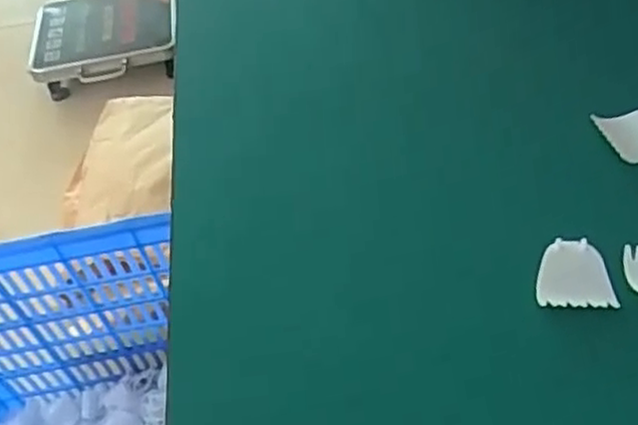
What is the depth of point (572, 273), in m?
0.390
